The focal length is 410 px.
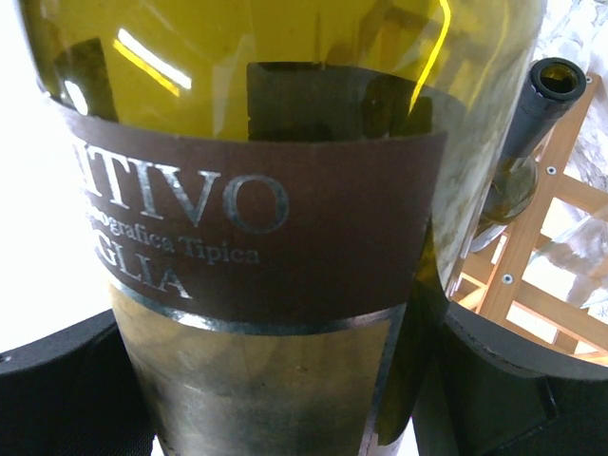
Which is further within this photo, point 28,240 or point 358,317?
point 28,240

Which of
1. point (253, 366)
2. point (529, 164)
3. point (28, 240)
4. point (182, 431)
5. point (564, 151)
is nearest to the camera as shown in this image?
point (253, 366)

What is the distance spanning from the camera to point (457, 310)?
0.106 m

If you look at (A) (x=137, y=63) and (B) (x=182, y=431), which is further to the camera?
(B) (x=182, y=431)

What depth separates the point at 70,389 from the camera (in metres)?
0.073

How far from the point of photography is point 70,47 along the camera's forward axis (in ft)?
0.153

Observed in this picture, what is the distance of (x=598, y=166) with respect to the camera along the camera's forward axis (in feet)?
1.290

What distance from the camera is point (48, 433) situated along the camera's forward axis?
2.64 inches

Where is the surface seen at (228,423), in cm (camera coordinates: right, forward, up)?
(-1.4, 7.7, -3.7)

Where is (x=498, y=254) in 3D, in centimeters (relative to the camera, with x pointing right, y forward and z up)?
(15.7, 33.0, -2.1)

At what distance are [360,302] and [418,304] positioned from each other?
0.047ft

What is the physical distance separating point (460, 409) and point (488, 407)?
14 millimetres

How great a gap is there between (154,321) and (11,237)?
0.844 m

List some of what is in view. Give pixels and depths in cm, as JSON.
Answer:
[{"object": "dark bottle", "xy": [541, 104], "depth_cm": 21.6}]

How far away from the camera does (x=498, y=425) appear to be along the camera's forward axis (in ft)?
0.231

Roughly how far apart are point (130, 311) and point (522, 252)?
12.33 inches

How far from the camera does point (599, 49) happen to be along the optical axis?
1.178ft

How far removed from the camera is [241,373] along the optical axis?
6.7 centimetres
